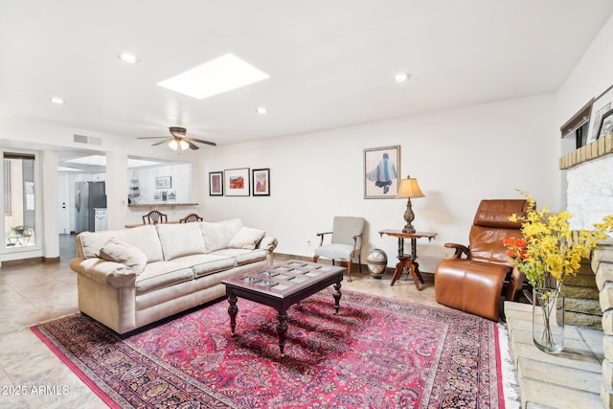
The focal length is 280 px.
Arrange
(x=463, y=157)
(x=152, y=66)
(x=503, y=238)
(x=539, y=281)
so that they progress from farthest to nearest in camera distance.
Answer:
(x=463, y=157) > (x=503, y=238) > (x=152, y=66) > (x=539, y=281)

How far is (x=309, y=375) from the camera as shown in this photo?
6.07 ft

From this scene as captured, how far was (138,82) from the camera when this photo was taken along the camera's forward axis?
2943 mm

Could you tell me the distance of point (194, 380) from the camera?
1814 millimetres

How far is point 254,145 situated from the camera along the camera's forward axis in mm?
5977

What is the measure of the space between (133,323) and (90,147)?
411cm

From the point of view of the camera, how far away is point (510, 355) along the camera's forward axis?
6.74 ft

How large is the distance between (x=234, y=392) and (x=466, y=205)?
141 inches

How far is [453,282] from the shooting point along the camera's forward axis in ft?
9.58

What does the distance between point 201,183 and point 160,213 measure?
53.4 inches

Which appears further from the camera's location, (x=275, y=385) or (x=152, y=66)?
(x=152, y=66)

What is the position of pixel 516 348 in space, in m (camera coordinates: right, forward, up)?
(1.20, 1.57, -0.82)

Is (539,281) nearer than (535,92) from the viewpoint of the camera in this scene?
Yes

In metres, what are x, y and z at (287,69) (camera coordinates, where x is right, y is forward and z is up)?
(-0.18, 2.68, 1.31)

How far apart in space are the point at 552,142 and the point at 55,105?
633 centimetres

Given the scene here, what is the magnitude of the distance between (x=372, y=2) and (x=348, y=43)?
47 centimetres

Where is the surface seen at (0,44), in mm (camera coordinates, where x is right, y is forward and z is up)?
(-2438, 2201, 1274)

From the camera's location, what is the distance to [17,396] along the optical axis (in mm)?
1677

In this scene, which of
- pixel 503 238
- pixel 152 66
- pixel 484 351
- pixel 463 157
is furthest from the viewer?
pixel 463 157

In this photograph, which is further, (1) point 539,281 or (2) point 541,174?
(2) point 541,174

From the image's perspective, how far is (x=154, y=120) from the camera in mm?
4328

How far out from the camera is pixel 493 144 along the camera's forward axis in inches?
143

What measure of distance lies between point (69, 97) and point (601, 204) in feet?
17.6
